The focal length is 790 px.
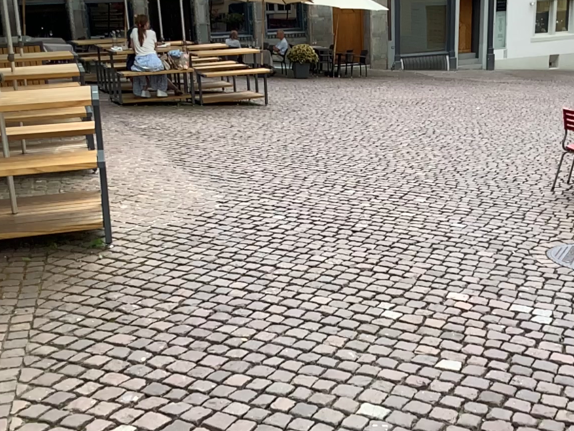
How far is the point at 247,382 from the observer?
10.4ft

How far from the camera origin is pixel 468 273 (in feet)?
14.9

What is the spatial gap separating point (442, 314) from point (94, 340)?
65.3 inches

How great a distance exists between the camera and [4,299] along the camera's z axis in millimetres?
4112

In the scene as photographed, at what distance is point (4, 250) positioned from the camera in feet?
16.1

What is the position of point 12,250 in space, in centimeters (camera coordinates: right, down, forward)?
(-165, 21, 488)

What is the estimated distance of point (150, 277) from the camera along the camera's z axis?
4376 mm

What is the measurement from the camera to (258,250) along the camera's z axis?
4775 millimetres

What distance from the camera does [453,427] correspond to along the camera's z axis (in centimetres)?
282

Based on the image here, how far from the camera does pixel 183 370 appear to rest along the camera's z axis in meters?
3.28

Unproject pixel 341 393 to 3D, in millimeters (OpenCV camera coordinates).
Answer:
(210, 689, 3074)

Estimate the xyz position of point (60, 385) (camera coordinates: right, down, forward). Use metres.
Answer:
(-0.89, 0.67, 3.17)

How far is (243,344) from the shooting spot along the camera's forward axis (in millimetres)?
3533
